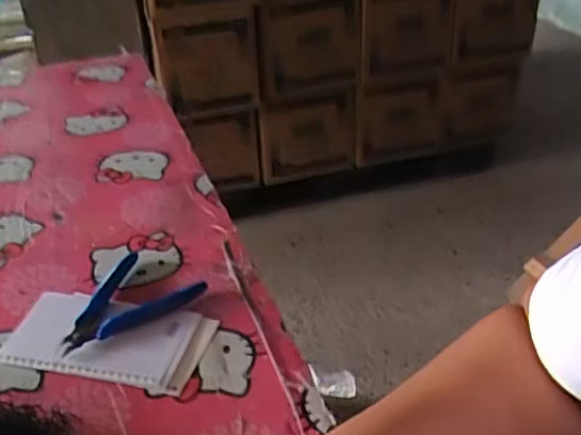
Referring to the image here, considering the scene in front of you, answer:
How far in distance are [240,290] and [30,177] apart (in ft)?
1.016

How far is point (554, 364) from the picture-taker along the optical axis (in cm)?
33.1

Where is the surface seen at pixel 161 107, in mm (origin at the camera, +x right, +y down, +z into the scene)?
(-170, -146, 864)

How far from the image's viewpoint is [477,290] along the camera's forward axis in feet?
6.143

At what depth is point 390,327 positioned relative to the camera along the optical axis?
5.690 ft

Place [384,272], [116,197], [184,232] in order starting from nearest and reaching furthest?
1. [184,232]
2. [116,197]
3. [384,272]

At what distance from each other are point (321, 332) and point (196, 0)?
0.906 m

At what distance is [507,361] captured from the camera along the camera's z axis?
0.352 meters

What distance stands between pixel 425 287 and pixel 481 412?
157.3 cm

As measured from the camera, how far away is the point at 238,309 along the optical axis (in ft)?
1.718

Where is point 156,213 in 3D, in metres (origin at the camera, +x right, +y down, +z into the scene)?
(-0.132, -0.004, 0.640)

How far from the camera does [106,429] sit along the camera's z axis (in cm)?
42.5

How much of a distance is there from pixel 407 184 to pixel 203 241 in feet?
5.827

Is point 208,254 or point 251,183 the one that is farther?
point 251,183

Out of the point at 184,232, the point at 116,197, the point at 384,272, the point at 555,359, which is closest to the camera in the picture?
the point at 555,359

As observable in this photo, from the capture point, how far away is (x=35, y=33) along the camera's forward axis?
1.776 metres

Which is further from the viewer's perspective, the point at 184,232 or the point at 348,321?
the point at 348,321

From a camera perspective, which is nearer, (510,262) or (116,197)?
(116,197)

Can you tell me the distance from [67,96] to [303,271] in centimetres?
112.3

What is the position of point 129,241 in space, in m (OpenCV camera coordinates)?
(-0.150, 0.022, 0.605)

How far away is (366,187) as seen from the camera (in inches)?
91.81

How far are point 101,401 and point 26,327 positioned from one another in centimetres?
10.0

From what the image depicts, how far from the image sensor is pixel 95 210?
0.654 metres
